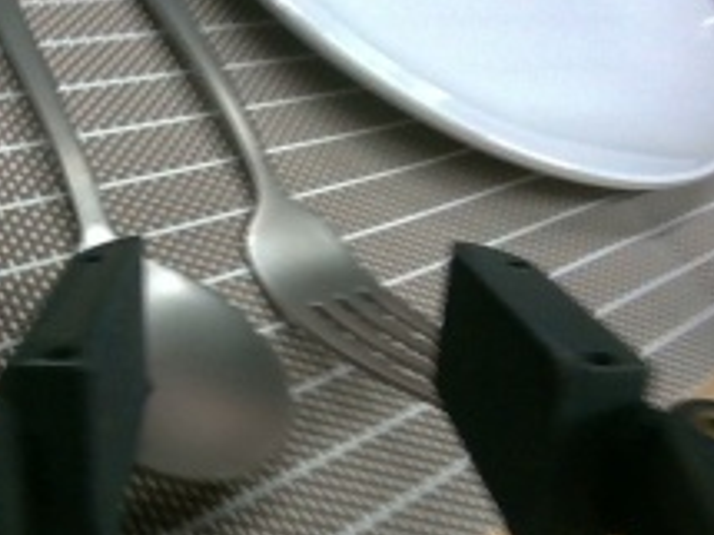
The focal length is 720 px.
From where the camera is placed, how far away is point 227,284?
5.38 inches

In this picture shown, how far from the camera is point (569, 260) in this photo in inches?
7.46

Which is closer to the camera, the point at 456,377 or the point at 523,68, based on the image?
the point at 456,377

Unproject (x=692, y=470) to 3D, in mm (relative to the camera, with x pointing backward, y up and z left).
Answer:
(-67, -17, -28)

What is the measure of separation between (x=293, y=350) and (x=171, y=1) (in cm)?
9.0

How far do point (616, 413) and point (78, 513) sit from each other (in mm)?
55

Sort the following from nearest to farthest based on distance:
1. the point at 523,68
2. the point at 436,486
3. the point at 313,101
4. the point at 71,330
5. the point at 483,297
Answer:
the point at 71,330
the point at 483,297
the point at 436,486
the point at 313,101
the point at 523,68

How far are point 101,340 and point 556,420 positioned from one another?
1.87 inches

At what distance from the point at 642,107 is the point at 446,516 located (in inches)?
5.92

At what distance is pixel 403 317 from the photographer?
0.152 m

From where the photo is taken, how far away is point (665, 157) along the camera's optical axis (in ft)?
0.680

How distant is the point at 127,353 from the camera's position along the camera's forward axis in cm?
8.1

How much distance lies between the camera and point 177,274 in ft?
0.409

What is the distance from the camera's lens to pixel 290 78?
17.7 centimetres

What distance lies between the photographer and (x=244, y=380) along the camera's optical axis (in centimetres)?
11.0

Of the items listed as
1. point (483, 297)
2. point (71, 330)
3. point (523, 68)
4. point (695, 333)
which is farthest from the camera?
point (523, 68)

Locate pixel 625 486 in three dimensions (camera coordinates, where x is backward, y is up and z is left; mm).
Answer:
(-79, -23, -27)

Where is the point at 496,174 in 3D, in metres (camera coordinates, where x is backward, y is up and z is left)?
(-0.194, 0.024, -0.034)

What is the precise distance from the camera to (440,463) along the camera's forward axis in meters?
0.139

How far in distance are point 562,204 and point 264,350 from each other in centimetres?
10.5

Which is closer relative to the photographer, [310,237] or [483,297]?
[483,297]

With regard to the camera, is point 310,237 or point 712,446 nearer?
point 712,446

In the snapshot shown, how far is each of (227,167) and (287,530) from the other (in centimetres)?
7.5
